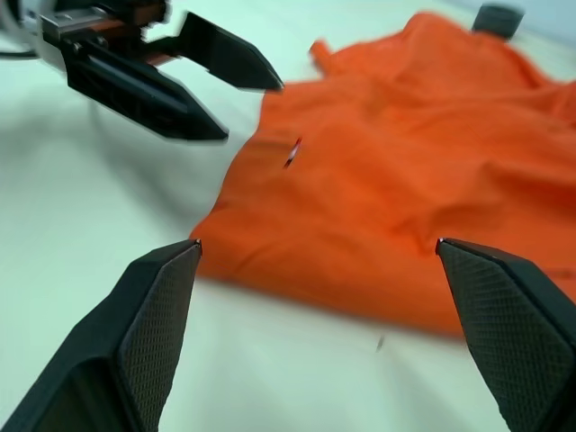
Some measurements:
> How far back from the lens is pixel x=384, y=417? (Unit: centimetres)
15.7 centimetres
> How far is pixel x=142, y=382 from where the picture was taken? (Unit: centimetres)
6.3 centimetres
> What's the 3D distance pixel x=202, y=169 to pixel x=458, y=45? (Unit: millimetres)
421 millimetres
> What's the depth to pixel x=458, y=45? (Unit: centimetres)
47.9 centimetres
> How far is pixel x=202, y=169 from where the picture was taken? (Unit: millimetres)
257 millimetres
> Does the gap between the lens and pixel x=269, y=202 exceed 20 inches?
No
